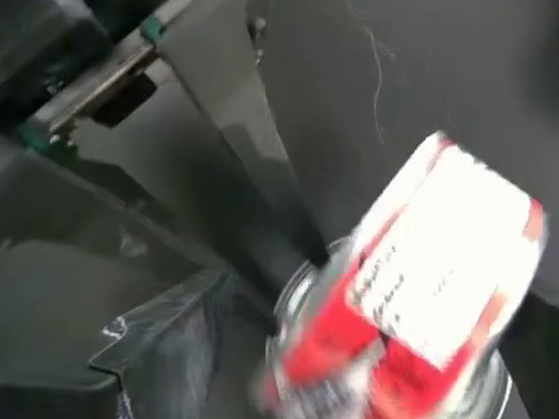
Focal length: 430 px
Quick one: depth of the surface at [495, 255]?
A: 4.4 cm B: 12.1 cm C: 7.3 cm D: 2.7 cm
C

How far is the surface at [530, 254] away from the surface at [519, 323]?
2.0 cm

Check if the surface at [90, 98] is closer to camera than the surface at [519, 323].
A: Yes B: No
B

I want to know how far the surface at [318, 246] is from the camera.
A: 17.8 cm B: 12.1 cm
B

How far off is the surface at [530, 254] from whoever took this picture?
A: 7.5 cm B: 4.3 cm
A

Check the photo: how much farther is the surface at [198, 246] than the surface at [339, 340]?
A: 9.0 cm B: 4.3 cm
B

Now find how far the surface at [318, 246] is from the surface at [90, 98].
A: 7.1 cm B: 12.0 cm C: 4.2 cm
A

